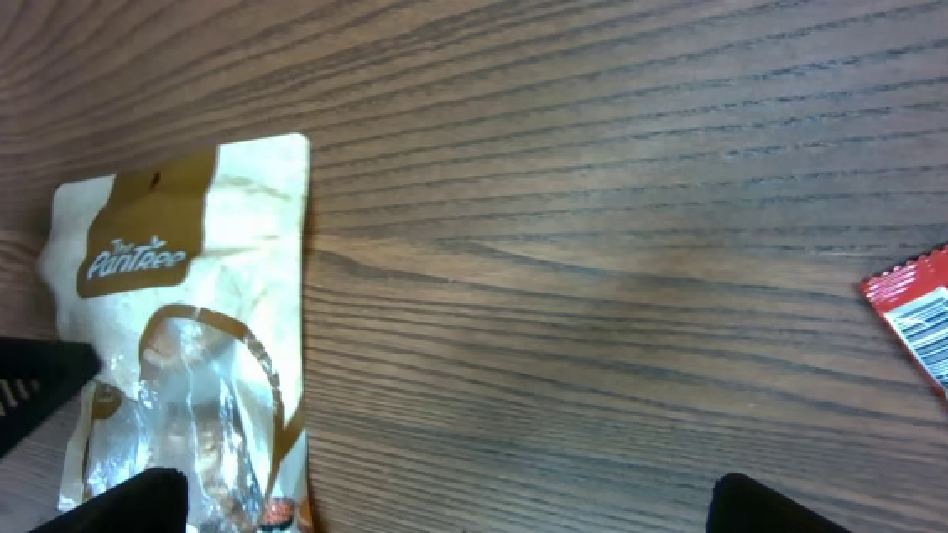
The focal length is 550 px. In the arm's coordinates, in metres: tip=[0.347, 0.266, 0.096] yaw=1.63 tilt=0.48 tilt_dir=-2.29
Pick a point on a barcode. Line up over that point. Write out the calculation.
Barcode: pixel (947, 341)
Going straight down, the gripper lands at: (556, 371)
Error right in the image ≈ 0.108 m
Error up in the image ≈ 0.019 m
Image right, in the arm's axes = (cos(yaw), sin(yaw)) = (cos(1.63), sin(1.63)) = (-0.059, 0.998)
Image up, in the arm's axes = (-sin(yaw), cos(yaw)) = (-0.998, -0.059)
Move = error right × image right + error up × image up = 0.108 × (-0.059, 0.998) + 0.019 × (-0.998, -0.059) = (-0.025, 0.107) m
New position = tip + move = (0.347, 0.266) + (-0.025, 0.107) = (0.322, 0.373) m
Distance to move = √((-0.025)² + 0.107²) = 0.110 m
Lined up before the move (within 0.02 m)? 0.110 ≥ 0.02, so no
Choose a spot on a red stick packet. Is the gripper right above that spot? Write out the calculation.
Red stick packet: pixel (932, 294)
Going straight down, the gripper lands at: (556, 371)
Error right in the image ≈ 0.104 m
Error up in the image ≈ 0.032 m
Image right, in the arm's axes = (cos(yaw), sin(yaw)) = (cos(1.63), sin(1.63)) = (-0.059, 0.998)
Image up, in the arm's axes = (-sin(yaw), cos(yaw)) = (-0.998, -0.059)
Move = error right × image right + error up × image up = 0.104 × (-0.059, 0.998) + 0.032 × (-0.998, -0.059) = (-0.038, 0.102) m
New position = tip + move = (0.347, 0.266) + (-0.038, 0.102) = (0.309, 0.368) m
Distance to move = √((-0.038)² + 0.102²) = 0.109 m
Lined up (within 0.02 m)? 0.109 ≥ 0.02, so no
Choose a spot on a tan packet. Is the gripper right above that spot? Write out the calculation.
Tan packet: pixel (175, 250)
Going straight down, the gripper lands at: (556, 371)
Error right in the image ≈ -0.168 m
Error up in the image ≈ 0.041 m
Image right, in the arm's axes = (cos(yaw), sin(yaw)) = (cos(1.63), sin(1.63)) = (-0.059, 0.998)
Image up, in the arm's axes = (-sin(yaw), cos(yaw)) = (-0.998, -0.059)
Move = error right × image right + error up × image up = -0.168 × (-0.059, 0.998) + 0.041 × (-0.998, -0.059) = (-0.031, -0.170) m
New position = tip + move = (0.347, 0.266) + (-0.031, -0.170) = (0.316, 0.096) m
Distance to move = √((-0.031)² + (-0.170)²) = 0.173 m
Lined up (within 0.02 m)? 0.173 ≥ 0.02, so no
